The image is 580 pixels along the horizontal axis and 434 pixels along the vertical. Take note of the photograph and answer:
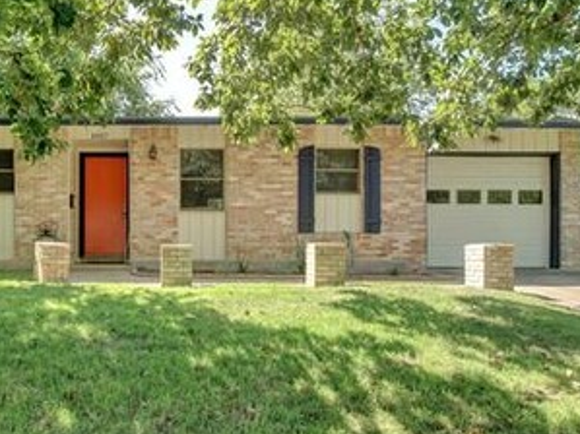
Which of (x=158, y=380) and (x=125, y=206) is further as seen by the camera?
(x=125, y=206)

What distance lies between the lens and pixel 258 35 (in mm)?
6968

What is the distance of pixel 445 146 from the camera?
29.6ft

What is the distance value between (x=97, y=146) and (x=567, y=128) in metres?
9.04

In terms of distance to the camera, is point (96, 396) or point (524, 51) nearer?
point (96, 396)

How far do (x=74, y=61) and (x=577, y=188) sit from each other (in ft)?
37.3

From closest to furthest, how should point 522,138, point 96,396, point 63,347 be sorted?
point 96,396, point 63,347, point 522,138

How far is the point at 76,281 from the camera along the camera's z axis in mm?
9434

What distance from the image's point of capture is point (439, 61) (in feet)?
26.9

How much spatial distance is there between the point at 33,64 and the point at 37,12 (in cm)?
37

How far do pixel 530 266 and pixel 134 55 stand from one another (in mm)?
10551

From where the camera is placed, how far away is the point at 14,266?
37.0 ft

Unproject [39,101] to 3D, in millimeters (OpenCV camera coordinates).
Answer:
(-1536, -715, 3738)

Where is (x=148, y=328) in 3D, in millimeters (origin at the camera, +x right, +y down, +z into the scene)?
(-1225, 960, 5344)

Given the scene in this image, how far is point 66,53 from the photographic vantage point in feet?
17.4

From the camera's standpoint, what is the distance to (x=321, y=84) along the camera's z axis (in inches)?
295

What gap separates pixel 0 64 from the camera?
3.97 meters

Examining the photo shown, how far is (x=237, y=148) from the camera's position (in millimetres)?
12337

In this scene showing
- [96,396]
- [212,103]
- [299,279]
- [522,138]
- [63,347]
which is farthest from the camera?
[522,138]

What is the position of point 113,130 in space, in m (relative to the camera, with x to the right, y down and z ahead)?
(-3.38, -1.66, 11.84)

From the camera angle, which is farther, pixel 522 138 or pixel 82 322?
pixel 522 138

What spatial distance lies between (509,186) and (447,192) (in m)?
1.21

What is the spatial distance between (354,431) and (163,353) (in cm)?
159
